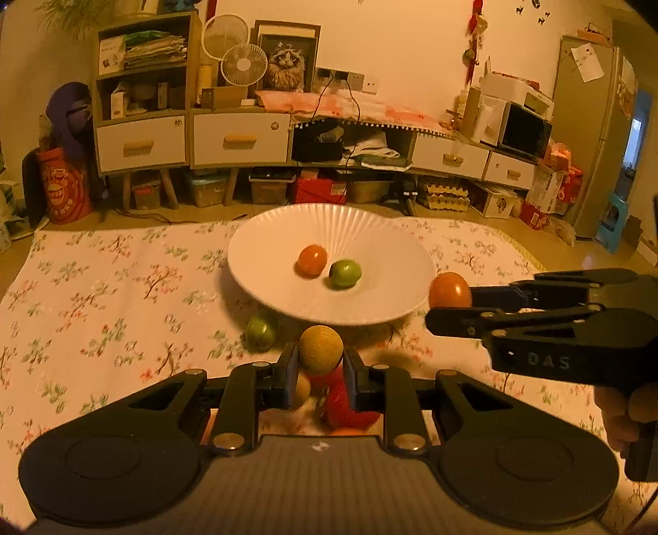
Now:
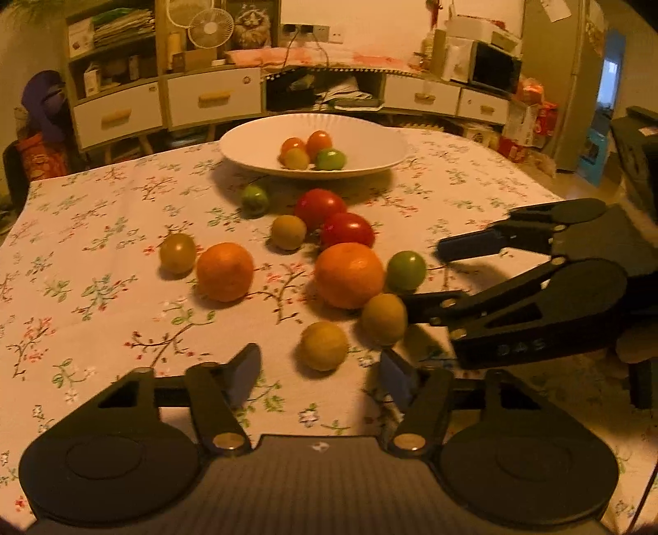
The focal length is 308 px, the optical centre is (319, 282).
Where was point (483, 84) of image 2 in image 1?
[511, 148]
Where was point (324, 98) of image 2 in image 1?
[351, 152]
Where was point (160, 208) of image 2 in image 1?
[161, 317]
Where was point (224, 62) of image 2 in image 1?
[254, 103]
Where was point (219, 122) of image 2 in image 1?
[242, 166]
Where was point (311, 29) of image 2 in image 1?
[346, 76]
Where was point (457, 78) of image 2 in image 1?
[487, 140]
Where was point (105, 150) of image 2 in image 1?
[125, 177]
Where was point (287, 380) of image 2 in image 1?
out of view
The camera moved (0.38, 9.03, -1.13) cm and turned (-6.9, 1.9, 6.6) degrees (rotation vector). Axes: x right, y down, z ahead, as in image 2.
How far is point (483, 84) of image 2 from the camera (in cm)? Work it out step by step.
In image 1: (511, 148)
Lens distortion: too large to triangulate
Depth by eye ≈ 122.4 cm
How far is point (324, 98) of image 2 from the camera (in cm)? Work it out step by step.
In image 1: (351, 152)
Lens distortion: too large to triangulate
Depth by eye ≈ 111.8 cm
